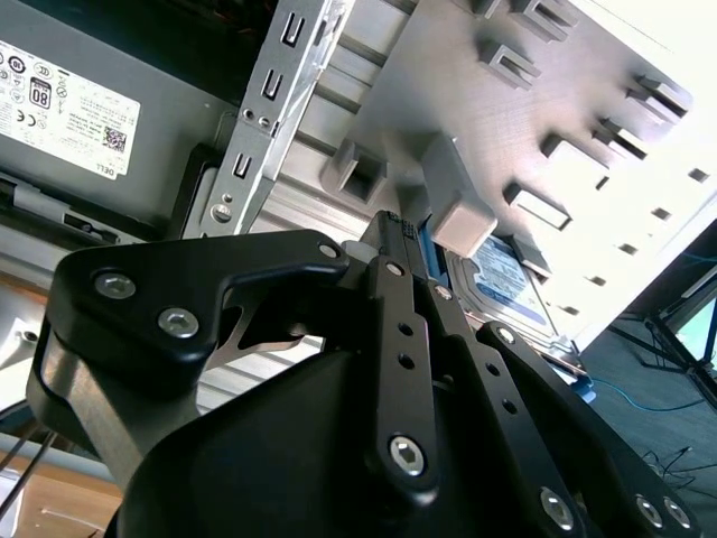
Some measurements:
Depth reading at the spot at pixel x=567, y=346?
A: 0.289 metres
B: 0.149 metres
A: 0.289 metres

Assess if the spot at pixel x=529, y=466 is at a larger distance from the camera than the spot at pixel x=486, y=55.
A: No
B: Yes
A: No

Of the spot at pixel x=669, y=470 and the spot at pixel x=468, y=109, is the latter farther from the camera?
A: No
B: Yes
A: No

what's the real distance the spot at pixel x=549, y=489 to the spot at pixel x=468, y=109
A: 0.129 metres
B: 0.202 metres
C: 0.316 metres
C: 0.316 metres

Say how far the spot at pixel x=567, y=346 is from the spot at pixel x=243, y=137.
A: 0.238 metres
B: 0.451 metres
A: 0.238 metres

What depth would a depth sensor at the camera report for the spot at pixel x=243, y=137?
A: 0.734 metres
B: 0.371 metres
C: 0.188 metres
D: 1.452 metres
C: 0.188 metres

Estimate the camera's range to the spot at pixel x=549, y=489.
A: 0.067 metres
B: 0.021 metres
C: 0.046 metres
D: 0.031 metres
A: 0.067 metres

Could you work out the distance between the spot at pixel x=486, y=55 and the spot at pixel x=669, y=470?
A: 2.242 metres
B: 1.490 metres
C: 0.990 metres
A: 2.242 metres

